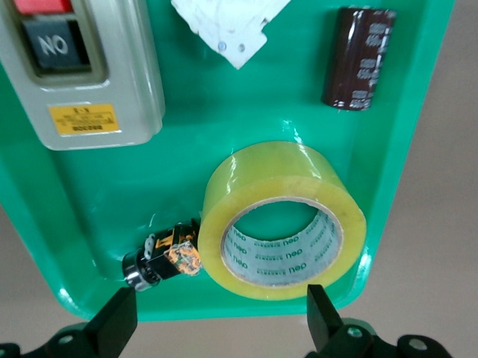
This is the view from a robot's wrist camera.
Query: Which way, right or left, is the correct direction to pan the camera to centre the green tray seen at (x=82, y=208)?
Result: left
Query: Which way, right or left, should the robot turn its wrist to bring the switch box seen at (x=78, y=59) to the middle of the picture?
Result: left
